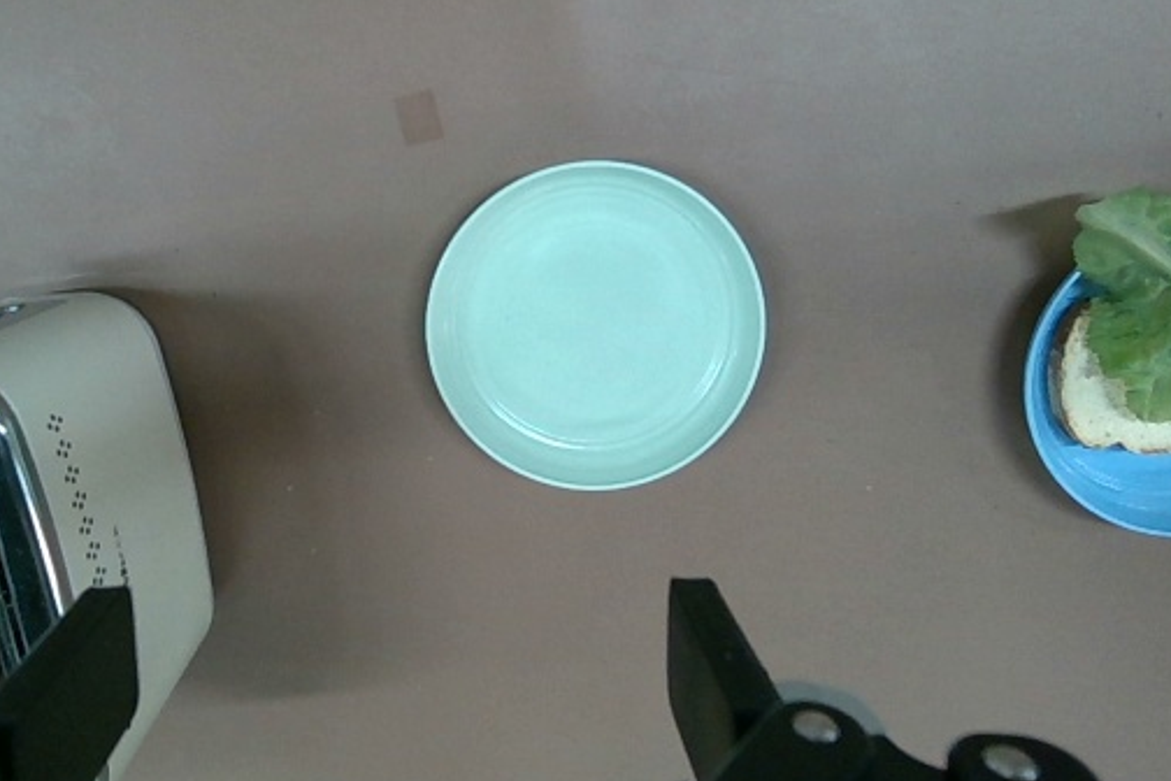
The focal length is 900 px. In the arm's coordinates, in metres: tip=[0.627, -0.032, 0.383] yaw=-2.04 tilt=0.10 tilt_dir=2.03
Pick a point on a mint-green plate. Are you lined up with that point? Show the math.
Mint-green plate: at (593, 307)
Going straight down, the gripper lands at: (487, 256)
Offset right in the picture ≈ 0.064 m
Offset up in the picture ≈ -0.033 m
Picture right, in the arm's axes = (cos(yaw), sin(yaw)) = (cos(-2.04), sin(-2.04)) = (-0.452, -0.892)
Picture up, in the arm's axes = (-sin(yaw), cos(yaw)) = (0.892, -0.452)
Move = offset right × picture right + offset up × picture up = 0.064 × (-0.452, -0.892) + (-0.033) × (0.892, -0.452) = (-0.058, -0.042) m
Goal = tip + move = (0.627, -0.032) + (-0.058, -0.042) = (0.569, -0.074) m
Distance to move = √((-0.058)² + (-0.042)²) = 0.072 m
Lined up (within 0.02 m)? 0.072 ≥ 0.02, so no
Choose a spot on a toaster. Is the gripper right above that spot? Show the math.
Toaster: at (1, 454)
Going straight down, the gripper lands at: (487, 256)
Offset right in the picture ≈ -0.208 m
Offset up in the picture ≈ -0.057 m
Picture right, in the arm's axes = (cos(yaw), sin(yaw)) = (cos(-2.04), sin(-2.04)) = (-0.452, -0.892)
Picture up, in the arm's axes = (-sin(yaw), cos(yaw)) = (0.892, -0.452)
Move = offset right × picture right + offset up × picture up = -0.208 × (-0.452, -0.892) + (-0.057) × (0.892, -0.452) = (0.043, 0.211) m
Goal = tip + move = (0.627, -0.032) + (0.043, 0.211) = (0.670, 0.179) m
Distance to move = √(0.043² + 0.211²) = 0.215 m
Lined up (within 0.02 m)? 0.215 ≥ 0.02, so no
